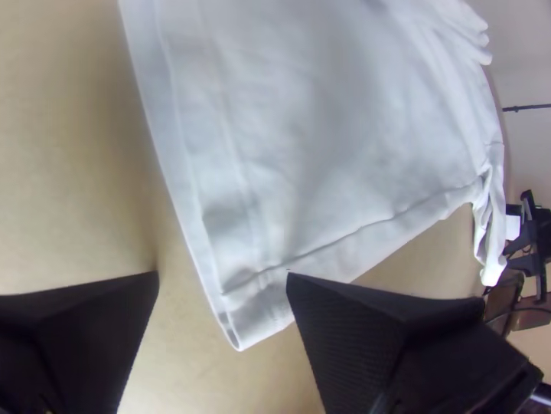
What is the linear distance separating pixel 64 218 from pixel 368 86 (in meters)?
0.198

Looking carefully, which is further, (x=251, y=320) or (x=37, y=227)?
(x=251, y=320)

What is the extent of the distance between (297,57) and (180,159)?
0.299ft

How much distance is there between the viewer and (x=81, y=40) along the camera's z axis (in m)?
0.081

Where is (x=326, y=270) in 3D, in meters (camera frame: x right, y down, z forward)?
(0.029, 0.035, 0.144)

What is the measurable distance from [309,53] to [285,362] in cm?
18.9

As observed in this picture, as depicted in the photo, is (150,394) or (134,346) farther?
(150,394)

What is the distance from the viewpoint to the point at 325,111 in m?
0.147

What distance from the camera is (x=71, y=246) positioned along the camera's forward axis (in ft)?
0.286

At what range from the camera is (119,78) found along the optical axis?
94 millimetres

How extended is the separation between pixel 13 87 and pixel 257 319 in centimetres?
16.7

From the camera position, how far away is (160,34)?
0.100 metres

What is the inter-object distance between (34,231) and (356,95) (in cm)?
19.7

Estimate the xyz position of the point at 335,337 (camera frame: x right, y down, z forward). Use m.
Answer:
(0.021, 0.042, 0.077)

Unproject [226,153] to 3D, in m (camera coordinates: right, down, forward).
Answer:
(-0.022, -0.025, 0.118)

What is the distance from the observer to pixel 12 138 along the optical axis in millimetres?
70

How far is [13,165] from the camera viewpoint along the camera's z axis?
71 mm

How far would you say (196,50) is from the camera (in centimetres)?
10.9

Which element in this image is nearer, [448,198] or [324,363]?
[324,363]

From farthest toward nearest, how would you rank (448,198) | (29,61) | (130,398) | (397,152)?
(448,198) > (397,152) > (130,398) > (29,61)

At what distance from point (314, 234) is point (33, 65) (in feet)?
0.558

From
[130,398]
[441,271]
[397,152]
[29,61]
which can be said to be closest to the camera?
[29,61]

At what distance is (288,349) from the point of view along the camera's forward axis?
5.73 inches
